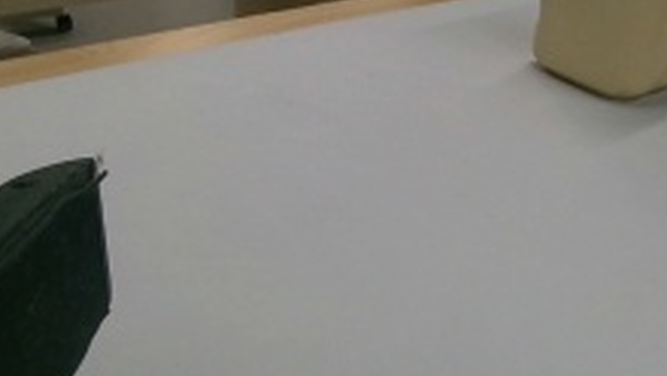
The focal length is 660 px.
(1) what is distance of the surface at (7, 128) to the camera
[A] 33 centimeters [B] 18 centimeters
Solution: A
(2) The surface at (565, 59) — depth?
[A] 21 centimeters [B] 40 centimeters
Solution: B
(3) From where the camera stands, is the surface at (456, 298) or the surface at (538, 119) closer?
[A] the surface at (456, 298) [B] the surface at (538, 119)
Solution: A
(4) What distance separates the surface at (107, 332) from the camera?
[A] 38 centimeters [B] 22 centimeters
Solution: B
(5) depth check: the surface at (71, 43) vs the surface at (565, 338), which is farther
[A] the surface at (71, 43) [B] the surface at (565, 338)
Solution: A
